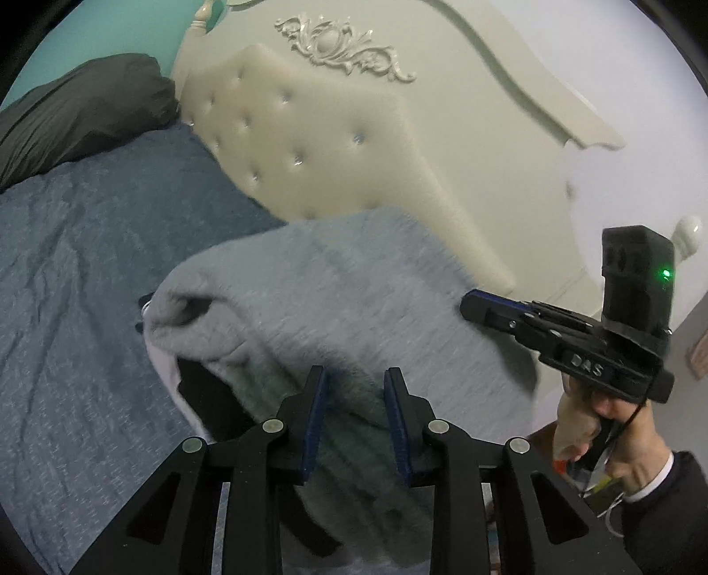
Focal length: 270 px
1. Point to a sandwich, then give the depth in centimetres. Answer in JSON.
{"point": null, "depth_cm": null}
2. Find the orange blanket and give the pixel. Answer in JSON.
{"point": null}
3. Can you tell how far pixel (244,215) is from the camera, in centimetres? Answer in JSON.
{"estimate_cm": 52.0}
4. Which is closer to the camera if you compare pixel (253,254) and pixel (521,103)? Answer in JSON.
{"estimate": "pixel (253,254)"}
